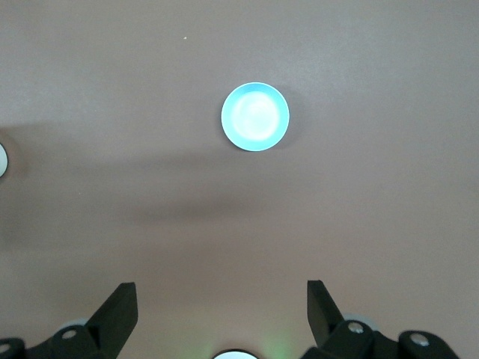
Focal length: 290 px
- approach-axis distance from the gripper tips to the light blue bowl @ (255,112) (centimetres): 39.8
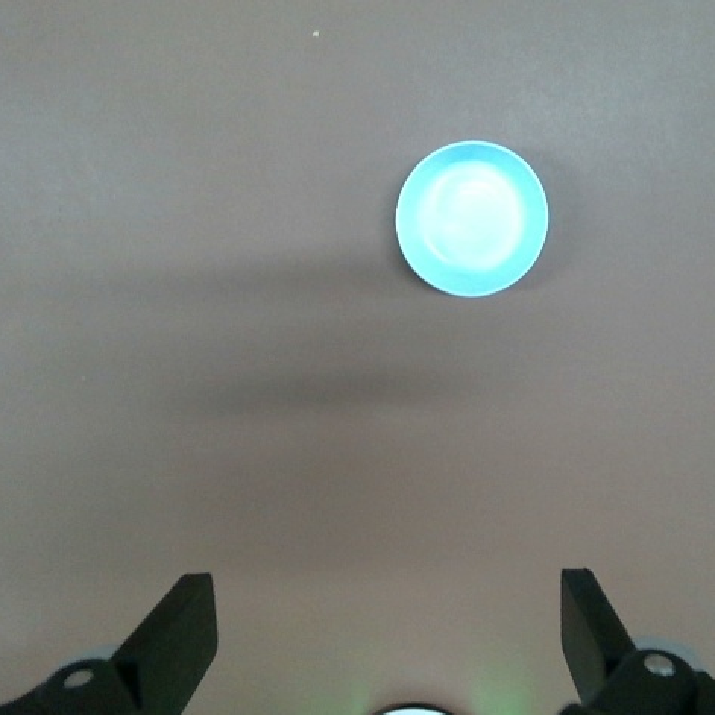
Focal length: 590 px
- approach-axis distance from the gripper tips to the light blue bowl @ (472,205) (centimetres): 34.8
